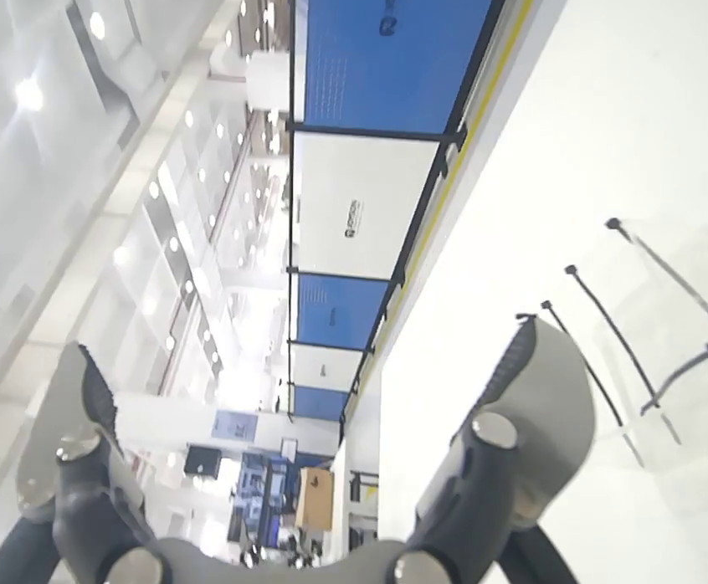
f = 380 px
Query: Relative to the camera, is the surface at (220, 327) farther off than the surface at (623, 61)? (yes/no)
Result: yes
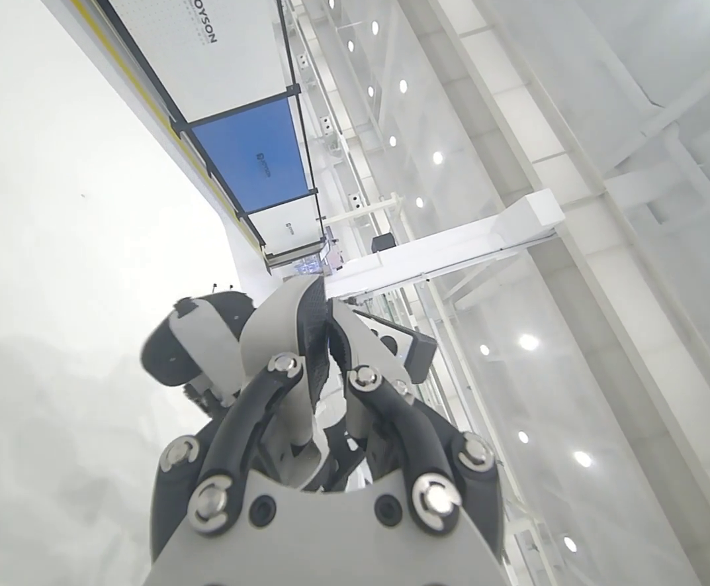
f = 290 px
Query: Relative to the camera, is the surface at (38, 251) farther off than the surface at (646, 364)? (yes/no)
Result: no
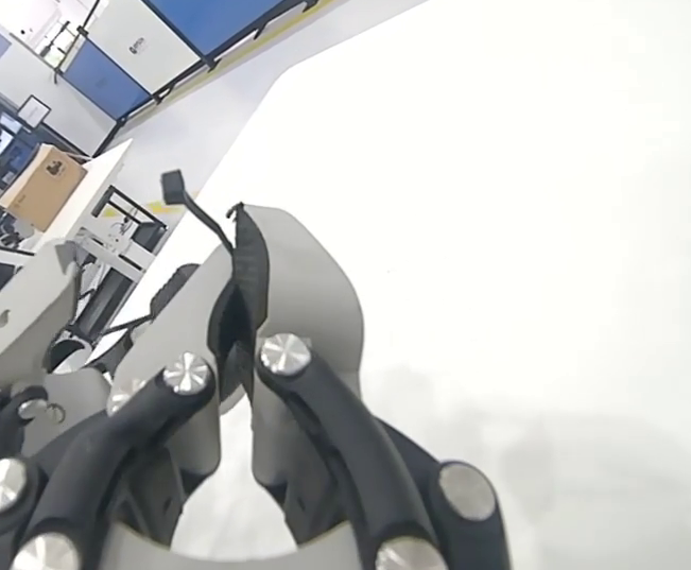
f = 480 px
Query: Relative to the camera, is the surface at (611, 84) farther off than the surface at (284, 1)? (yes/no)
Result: no
